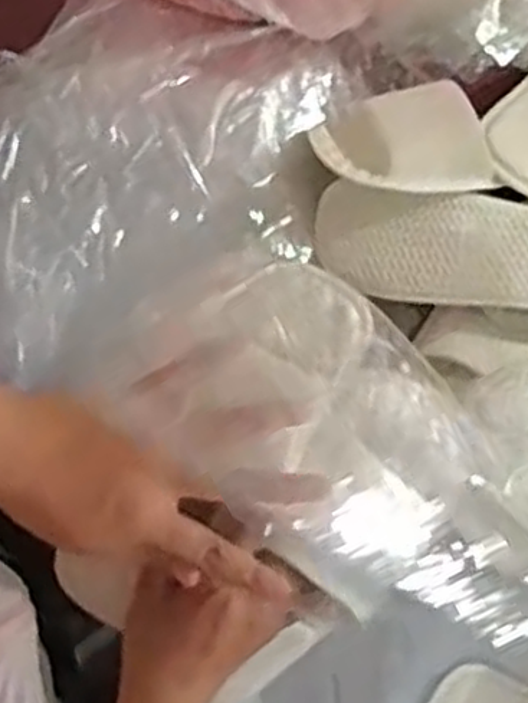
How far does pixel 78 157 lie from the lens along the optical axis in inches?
27.08

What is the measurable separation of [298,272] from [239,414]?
0.263 feet

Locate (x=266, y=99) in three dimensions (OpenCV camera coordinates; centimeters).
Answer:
(0.3, -20.9, 76.8)

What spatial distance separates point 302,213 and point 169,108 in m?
0.137

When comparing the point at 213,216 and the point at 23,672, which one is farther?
the point at 213,216

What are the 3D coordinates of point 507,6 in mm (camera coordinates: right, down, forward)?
(206, -293, 798)

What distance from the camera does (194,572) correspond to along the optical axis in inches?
18.13

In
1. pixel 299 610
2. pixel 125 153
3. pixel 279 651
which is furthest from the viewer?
pixel 125 153

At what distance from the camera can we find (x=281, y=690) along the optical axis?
0.770m

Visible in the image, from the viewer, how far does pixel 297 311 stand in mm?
493

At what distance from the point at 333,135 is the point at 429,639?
39.7cm

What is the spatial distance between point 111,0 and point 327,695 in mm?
587

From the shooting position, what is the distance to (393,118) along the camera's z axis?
0.746m

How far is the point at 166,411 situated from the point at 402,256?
0.335m

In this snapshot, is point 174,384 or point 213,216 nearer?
point 174,384

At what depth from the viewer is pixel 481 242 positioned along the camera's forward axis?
2.445 ft

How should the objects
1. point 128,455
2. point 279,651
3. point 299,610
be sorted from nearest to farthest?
point 128,455, point 299,610, point 279,651

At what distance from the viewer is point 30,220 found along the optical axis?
0.687 meters

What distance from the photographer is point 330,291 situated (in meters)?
0.502

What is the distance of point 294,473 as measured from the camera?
48.1cm

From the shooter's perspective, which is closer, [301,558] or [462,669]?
[301,558]

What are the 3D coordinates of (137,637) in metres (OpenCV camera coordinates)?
(-0.066, 0.147, 0.500)

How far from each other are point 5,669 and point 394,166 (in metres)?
0.458
